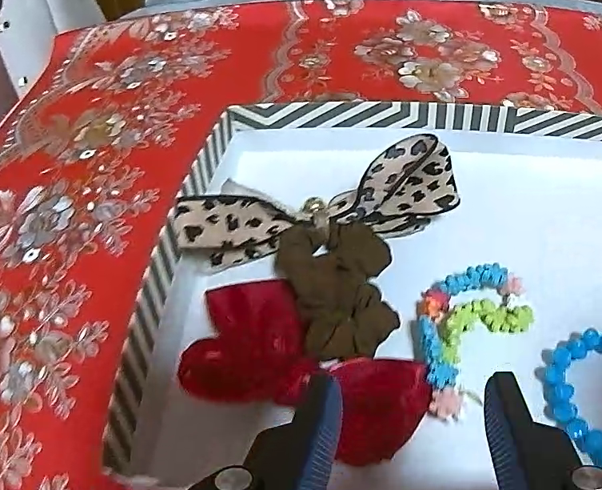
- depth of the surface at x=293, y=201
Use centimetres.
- 29cm.
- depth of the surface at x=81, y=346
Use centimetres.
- 25cm.
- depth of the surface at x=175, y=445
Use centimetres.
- 20cm.
